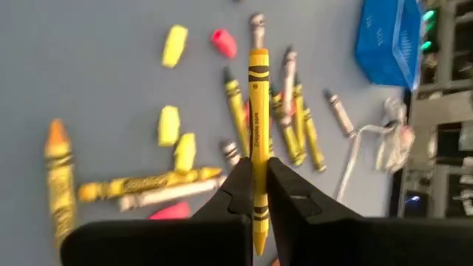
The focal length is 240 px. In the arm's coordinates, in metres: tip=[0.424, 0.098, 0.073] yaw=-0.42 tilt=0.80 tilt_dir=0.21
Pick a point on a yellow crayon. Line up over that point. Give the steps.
Yellow crayon: pixel (256, 111)
Going straight down, the gripper lands at: (186, 167)
Gap right in the picture ≈ -0.008 m (measured parallel to the ground, though from here the point appears right of the landing spot)
Gap up in the picture ≈ 0.027 m
Picture right, in the arm's axes = (cos(yaw), sin(yaw)) = (cos(-0.42), sin(-0.42)) = (0.913, -0.408)
Picture up, in the arm's axes = (-sin(yaw), cos(yaw)) = (0.408, 0.913)
Move = gap right × picture right + gap up × picture up = -0.008 × (0.913, -0.408) + 0.027 × (0.408, 0.913) = (0.004, 0.028) m
Goal = tip + move = (0.424, 0.098) + (0.004, 0.028) = (0.428, 0.126) m
Length of the move = √(0.004² + 0.028²) = 0.028 m
Lined up before moving (within 0.02 m)? 0.028 ≥ 0.02, so no
